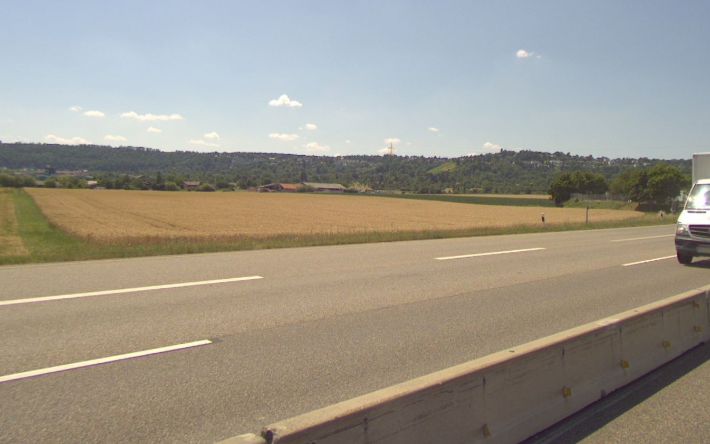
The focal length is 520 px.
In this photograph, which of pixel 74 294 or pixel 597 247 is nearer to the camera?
pixel 74 294

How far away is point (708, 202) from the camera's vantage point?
15337mm

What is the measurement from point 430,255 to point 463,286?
217 inches

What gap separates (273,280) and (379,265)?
3275mm

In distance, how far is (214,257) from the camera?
44.8 feet

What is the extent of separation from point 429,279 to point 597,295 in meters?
2.96

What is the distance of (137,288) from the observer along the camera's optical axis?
8.83m

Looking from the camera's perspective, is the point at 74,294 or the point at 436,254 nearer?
the point at 74,294

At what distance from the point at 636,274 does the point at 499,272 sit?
9.70ft

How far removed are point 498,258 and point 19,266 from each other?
468 inches

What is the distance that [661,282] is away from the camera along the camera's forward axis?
10516mm

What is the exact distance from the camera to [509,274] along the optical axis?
11.4 meters

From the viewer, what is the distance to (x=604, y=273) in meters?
11.5

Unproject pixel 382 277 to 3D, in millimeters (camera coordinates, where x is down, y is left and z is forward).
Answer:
(1075, -552, 10761)

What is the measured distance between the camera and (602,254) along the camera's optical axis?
630 inches

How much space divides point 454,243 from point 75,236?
19565 mm

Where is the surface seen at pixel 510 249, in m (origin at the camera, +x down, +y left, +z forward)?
(0.84, -5.06, 17.46)

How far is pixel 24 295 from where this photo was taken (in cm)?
804

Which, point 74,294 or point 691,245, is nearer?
point 74,294

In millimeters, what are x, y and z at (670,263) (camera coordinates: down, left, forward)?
(999, -8052, 13968)

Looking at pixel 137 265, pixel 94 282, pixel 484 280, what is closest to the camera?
pixel 94 282

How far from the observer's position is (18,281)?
30.6ft

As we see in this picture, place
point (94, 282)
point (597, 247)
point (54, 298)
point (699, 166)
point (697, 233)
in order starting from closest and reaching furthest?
point (54, 298), point (94, 282), point (697, 233), point (699, 166), point (597, 247)
